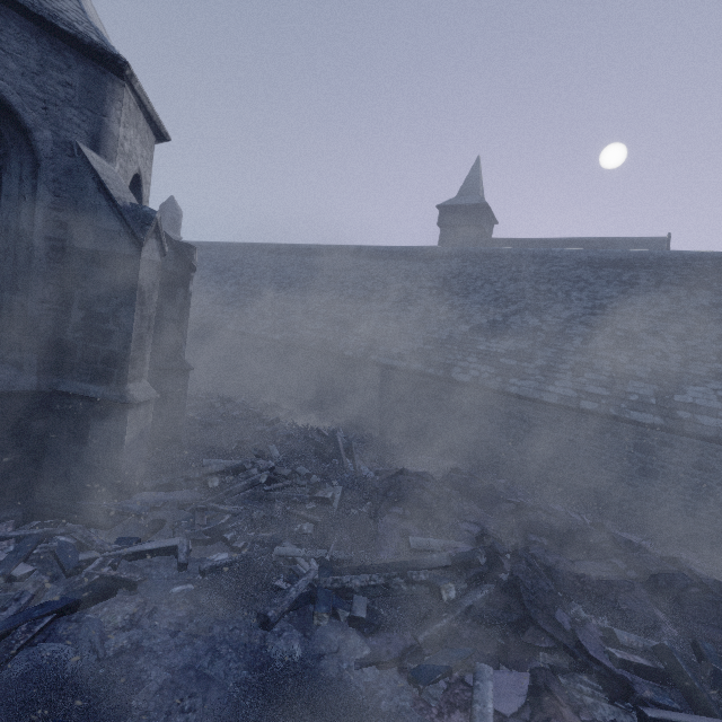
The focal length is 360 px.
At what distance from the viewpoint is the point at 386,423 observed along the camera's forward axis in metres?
14.0

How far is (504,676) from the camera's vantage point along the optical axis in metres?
4.46

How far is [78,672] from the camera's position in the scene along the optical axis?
11.6 ft

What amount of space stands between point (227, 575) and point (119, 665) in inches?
57.1

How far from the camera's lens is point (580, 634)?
4832 millimetres

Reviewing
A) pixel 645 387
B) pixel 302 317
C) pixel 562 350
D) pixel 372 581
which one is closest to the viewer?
pixel 372 581

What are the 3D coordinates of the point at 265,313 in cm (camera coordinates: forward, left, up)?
(1922, 507, 255)

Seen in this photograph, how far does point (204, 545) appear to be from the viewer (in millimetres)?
6105

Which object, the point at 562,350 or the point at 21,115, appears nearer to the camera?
the point at 21,115

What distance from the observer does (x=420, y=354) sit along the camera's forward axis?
541 inches

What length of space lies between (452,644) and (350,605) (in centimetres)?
145

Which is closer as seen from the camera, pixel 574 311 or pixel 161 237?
pixel 161 237

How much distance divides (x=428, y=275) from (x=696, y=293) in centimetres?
1010

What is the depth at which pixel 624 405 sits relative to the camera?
33.1ft

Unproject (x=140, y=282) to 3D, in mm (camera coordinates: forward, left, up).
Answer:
(5816, 3553, 1263)

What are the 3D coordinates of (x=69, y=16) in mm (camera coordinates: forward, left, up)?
(5277, 4263, 5038)

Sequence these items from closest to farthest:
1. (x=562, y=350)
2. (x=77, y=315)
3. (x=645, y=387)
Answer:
1. (x=77, y=315)
2. (x=645, y=387)
3. (x=562, y=350)

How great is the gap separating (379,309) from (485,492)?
32.0ft

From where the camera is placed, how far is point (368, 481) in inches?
348

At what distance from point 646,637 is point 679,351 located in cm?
893

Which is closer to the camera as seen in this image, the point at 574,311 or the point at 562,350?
the point at 562,350

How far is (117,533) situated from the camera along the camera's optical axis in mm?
6062

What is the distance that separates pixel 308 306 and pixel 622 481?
47.7ft
